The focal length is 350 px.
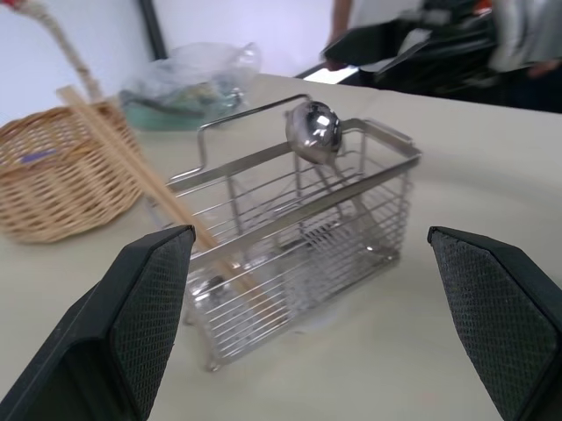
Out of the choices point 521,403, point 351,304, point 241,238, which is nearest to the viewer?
point 521,403

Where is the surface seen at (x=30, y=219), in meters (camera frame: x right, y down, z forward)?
(-0.292, 0.009, 0.400)

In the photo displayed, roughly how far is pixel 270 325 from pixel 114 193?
259 millimetres

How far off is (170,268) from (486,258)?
2.79 inches

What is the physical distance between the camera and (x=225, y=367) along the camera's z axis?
279 mm

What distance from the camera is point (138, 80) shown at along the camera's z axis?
0.627m

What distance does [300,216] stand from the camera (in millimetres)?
229

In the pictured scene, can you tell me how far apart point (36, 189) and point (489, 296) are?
0.439m

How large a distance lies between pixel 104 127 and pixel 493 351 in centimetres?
24.8

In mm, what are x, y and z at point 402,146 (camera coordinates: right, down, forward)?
(94, -50, 269)

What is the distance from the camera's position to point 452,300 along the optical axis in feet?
0.301

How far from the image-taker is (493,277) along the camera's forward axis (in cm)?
7.2

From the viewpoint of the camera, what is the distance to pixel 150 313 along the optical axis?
0.070 metres

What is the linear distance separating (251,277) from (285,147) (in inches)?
4.31

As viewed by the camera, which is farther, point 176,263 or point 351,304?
point 351,304

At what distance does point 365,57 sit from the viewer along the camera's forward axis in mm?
270

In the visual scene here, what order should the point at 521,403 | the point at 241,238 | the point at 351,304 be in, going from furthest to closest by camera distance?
the point at 351,304 → the point at 241,238 → the point at 521,403

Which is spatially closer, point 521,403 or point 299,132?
point 521,403

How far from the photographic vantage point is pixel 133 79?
2.060 ft

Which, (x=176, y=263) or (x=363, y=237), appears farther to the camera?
(x=363, y=237)

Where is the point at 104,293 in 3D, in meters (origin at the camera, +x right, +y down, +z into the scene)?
(-0.032, 0.015, 0.063)

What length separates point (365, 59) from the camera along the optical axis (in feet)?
0.888

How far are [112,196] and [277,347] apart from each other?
0.908 ft
